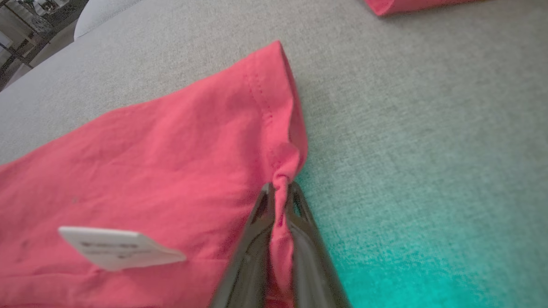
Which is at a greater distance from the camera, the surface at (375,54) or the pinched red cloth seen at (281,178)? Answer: The surface at (375,54).
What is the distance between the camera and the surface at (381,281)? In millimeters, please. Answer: 76 millimeters.
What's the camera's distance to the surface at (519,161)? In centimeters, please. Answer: 7.6 centimeters.
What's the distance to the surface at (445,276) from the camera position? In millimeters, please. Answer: 71 millimeters.
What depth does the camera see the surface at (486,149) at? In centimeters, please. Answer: 8.1 centimeters.
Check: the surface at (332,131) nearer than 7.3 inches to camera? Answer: Yes.
